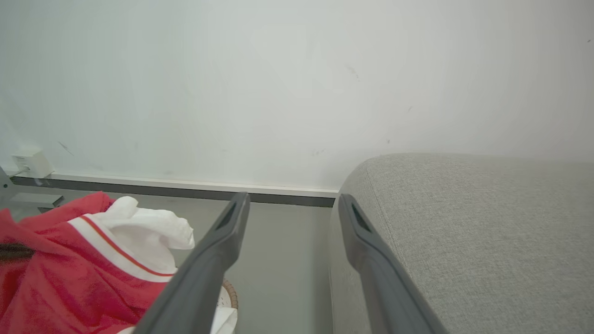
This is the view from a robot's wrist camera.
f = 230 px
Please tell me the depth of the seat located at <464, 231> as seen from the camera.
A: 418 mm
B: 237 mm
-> B: 237 mm
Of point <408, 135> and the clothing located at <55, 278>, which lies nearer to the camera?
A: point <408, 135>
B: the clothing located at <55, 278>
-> B: the clothing located at <55, 278>
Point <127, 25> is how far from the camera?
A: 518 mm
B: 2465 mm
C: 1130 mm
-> A: 518 mm
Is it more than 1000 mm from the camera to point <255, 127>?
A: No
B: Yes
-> A: No
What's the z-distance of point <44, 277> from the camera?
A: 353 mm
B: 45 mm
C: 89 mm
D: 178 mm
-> D: 178 mm
